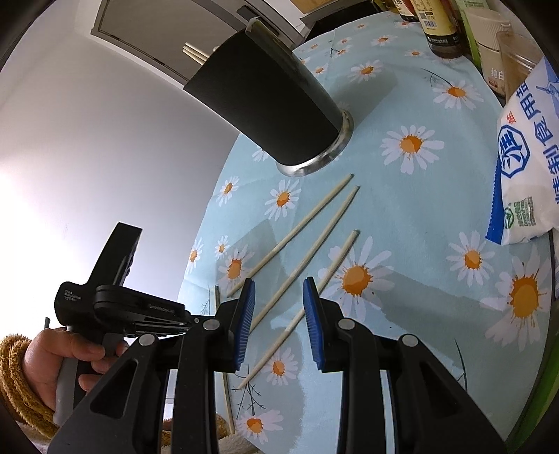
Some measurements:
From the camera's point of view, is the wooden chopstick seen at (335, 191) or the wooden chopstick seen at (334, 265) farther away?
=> the wooden chopstick seen at (335, 191)
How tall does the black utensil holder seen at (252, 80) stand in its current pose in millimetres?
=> 154 mm
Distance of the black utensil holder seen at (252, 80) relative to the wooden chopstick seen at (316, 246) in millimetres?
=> 158 mm
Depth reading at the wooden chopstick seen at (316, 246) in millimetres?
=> 190 mm
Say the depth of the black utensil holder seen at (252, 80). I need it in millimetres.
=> 150 mm
